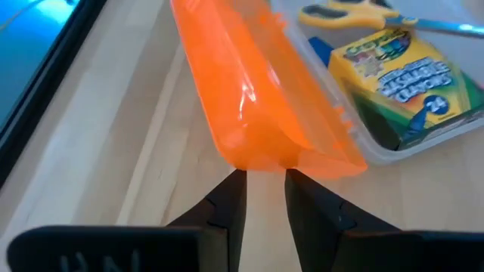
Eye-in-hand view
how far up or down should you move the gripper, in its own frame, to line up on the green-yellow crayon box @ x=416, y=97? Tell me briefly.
Move the gripper 23 mm up.
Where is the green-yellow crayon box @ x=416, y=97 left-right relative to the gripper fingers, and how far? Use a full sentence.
The TCP must translate sideways to align with the green-yellow crayon box @ x=416, y=97, by 117 mm right.
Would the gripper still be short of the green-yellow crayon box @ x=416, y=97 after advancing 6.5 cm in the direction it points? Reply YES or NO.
YES
